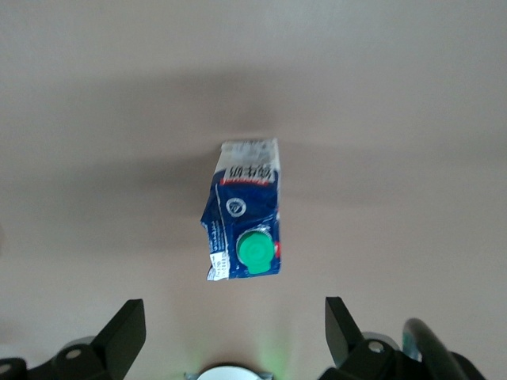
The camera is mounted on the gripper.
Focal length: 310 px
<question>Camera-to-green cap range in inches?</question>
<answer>The camera is 10.3 inches from the green cap.</answer>
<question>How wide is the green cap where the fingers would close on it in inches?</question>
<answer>Just about 1.3 inches.</answer>
